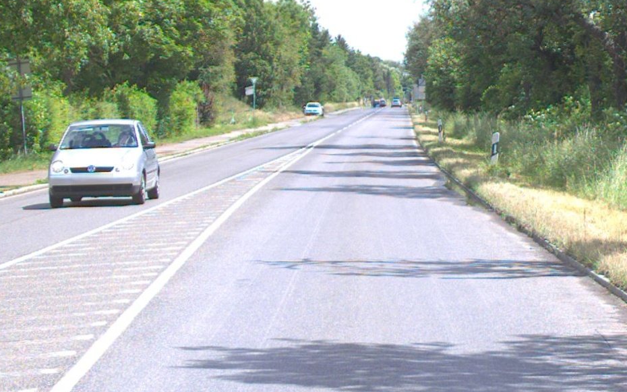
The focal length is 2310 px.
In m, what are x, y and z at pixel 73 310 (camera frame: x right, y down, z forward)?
(-1.86, 0.88, 17.95)

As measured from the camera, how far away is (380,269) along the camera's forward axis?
22.7 meters

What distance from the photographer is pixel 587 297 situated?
63.4 feet

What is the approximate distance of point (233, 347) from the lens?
50.1ft

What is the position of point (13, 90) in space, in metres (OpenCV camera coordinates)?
(-7.49, -2.62, 57.85)

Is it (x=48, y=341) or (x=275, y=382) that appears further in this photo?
(x=48, y=341)

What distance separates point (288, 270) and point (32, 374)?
9316 mm

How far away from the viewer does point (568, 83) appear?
251ft

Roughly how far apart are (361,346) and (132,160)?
24.1 m

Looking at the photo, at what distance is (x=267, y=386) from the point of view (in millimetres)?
13033

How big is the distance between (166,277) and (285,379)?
8025 mm

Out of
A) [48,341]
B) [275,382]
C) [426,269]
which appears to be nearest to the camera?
[275,382]

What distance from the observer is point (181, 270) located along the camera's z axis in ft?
73.5

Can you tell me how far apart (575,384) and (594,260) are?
9466 millimetres

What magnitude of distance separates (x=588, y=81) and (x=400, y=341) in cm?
6101

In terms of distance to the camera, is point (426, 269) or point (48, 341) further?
point (426, 269)

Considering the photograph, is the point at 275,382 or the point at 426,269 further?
the point at 426,269

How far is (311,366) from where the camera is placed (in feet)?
46.4

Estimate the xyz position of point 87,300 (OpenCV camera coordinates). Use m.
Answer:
(-1.82, 0.84, 18.74)

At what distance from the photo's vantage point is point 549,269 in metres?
23.0

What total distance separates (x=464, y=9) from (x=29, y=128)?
15356 mm

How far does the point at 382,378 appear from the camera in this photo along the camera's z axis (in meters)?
13.4

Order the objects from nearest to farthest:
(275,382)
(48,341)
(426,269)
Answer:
(275,382)
(48,341)
(426,269)
